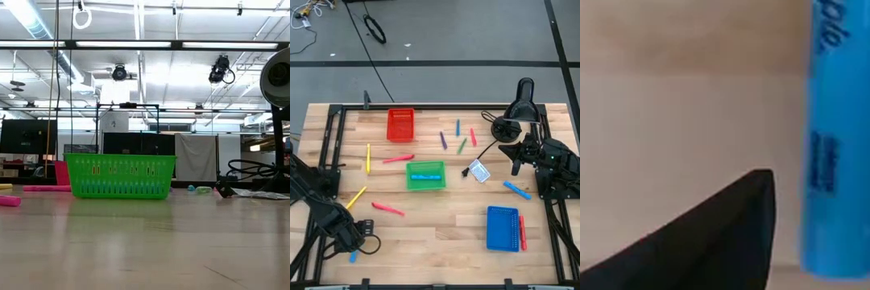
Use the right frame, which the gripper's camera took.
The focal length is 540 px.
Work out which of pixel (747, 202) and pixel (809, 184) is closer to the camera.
pixel (747, 202)
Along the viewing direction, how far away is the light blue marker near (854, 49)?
103 millimetres
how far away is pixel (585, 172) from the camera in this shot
146 millimetres
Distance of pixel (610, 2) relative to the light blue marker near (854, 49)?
60 millimetres
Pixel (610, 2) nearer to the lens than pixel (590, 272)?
no
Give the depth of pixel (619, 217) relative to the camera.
147 millimetres
